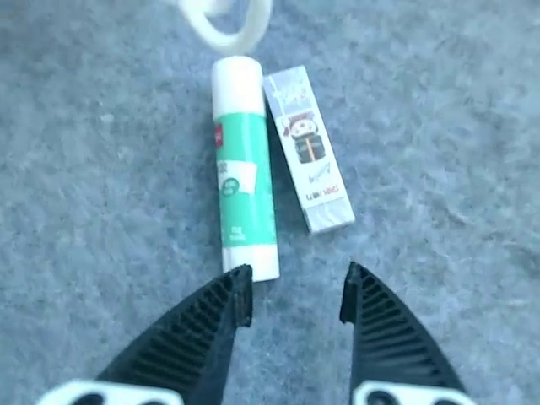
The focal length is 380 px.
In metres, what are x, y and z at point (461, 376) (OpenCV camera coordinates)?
(0.062, 0.060, 0.131)

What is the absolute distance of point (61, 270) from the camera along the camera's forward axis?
154mm

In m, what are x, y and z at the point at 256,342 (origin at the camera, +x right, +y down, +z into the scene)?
(-0.009, 0.052, 0.141)

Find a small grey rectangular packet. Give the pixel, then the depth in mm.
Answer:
(307, 149), 133 mm

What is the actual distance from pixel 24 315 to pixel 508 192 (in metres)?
0.19

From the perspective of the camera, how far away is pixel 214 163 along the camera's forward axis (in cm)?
15.3

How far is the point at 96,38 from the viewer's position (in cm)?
16.7

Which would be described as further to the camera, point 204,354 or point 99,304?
point 99,304

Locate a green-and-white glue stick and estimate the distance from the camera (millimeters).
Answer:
(243, 164), 135 millimeters

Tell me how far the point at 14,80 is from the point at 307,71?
130mm

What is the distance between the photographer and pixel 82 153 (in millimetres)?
160

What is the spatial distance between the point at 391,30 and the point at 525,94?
56 mm

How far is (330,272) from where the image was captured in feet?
0.46

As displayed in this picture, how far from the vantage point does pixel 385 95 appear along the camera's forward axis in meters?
0.15

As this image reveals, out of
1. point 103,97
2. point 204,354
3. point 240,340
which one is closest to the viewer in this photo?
point 204,354

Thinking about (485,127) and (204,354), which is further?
(485,127)

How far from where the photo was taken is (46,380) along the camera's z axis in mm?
148

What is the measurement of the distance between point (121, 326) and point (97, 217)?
0.04 m

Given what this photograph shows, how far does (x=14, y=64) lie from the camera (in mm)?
170
